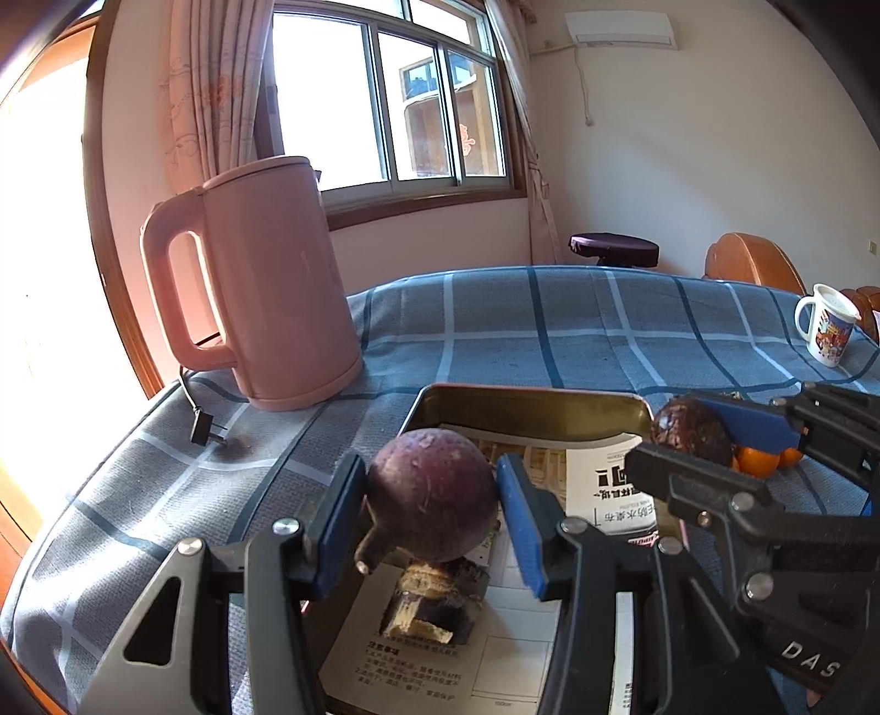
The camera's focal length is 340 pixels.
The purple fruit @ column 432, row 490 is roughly 0.045 m across.
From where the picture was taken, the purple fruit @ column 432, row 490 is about 0.102 m away.
